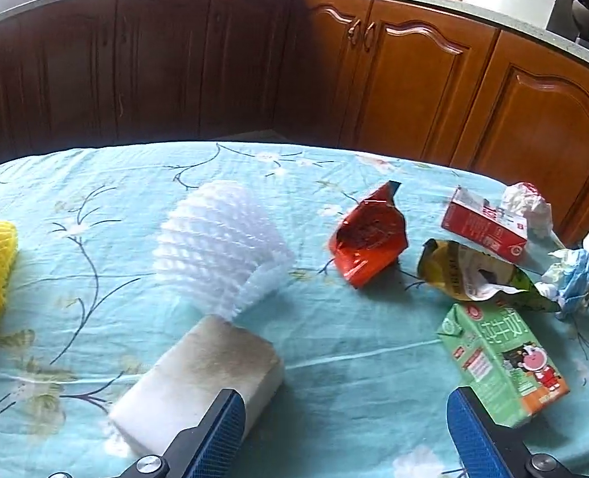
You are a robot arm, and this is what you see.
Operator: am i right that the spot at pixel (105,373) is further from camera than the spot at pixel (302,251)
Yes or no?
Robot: No.
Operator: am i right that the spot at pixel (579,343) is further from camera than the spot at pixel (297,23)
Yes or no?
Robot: No.
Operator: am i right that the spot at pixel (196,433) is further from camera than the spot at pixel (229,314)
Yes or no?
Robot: No.
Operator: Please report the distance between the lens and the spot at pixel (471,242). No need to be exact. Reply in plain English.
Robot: It's about 35 cm away.
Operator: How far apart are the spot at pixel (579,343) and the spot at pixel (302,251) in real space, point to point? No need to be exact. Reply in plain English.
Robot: Looks like 27 cm.
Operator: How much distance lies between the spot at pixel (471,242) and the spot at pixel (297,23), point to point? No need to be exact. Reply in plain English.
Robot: About 130 cm, straight-line.
